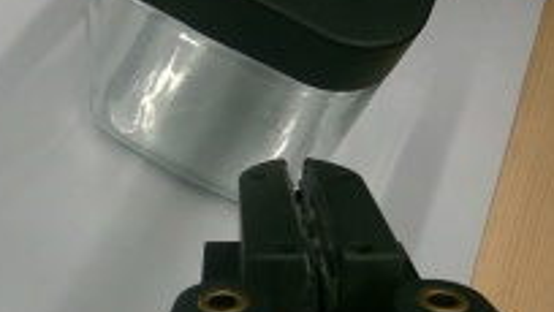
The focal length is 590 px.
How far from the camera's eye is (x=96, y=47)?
0.149 metres

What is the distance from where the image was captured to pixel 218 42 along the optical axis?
12.4cm

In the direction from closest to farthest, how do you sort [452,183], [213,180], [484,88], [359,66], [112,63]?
[359,66]
[112,63]
[213,180]
[452,183]
[484,88]

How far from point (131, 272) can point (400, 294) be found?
0.109 m

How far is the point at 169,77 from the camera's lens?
0.472 ft

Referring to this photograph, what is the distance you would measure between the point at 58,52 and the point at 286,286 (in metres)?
0.144

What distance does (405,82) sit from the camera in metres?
0.227

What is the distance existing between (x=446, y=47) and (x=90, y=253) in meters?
0.160

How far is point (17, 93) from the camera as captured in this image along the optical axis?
18.1 cm

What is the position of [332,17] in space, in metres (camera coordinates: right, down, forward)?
(0.010, -0.026, 0.115)

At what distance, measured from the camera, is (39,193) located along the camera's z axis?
16.8 cm

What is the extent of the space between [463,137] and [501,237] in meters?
0.039

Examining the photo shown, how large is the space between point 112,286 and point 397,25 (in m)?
0.102

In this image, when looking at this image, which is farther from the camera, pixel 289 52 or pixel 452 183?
pixel 452 183

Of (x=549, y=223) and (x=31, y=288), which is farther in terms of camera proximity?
(x=549, y=223)

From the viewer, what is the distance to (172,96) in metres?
0.149

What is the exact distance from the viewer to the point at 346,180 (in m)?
0.100

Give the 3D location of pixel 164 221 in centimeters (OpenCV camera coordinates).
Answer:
(-3.4, 2.0, 17.5)

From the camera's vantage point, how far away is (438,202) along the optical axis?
0.670 feet

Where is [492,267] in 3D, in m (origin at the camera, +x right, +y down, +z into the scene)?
(0.077, 0.040, 0.210)

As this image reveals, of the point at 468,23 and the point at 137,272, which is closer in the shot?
the point at 137,272

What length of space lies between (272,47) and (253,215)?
0.044 m

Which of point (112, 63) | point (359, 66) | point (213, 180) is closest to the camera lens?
point (359, 66)
